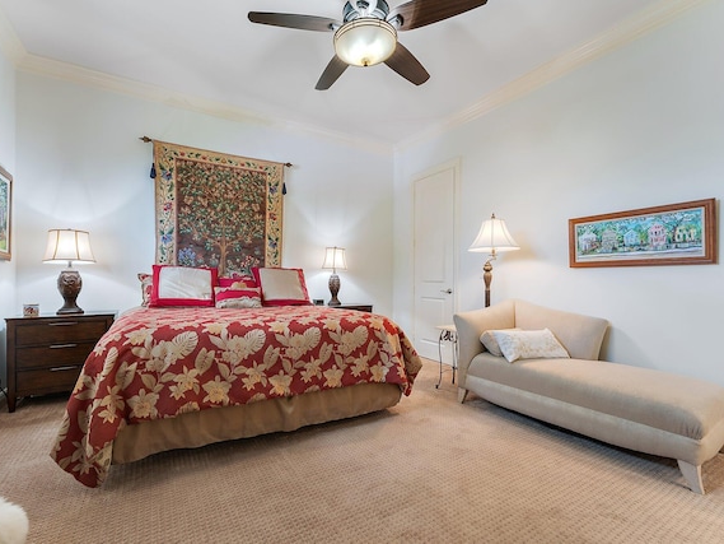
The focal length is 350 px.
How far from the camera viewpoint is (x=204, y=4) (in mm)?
2379

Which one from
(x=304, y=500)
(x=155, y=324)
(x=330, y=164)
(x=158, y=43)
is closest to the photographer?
(x=304, y=500)

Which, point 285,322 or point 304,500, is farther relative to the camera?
point 285,322

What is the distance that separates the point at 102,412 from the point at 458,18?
3.23m

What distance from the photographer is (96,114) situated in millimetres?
3206

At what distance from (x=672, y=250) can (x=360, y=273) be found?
3126 millimetres

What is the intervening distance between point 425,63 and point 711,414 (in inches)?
120

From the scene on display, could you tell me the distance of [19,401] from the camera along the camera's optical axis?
2.68 meters

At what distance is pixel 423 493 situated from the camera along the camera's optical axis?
1.66 meters

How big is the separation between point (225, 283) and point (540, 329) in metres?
2.83

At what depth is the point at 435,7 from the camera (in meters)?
2.01

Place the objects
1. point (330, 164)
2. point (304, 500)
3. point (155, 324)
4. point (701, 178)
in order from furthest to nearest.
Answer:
point (330, 164)
point (701, 178)
point (155, 324)
point (304, 500)

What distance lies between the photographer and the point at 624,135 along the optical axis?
2.70 m

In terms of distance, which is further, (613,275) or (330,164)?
(330,164)

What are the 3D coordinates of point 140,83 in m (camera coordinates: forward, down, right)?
(3.34, -1.83, -2.15)

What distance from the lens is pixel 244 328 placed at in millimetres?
2044

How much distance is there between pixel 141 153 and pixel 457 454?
3.76 metres

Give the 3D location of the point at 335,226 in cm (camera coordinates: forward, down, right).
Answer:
(457, -59, -36)

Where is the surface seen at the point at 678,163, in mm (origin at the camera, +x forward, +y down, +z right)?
(2439, -716, 2087)

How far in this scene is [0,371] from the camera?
261 cm

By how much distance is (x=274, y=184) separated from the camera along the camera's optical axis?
4.09 metres

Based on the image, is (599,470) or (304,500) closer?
(304,500)

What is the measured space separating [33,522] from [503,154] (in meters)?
4.12
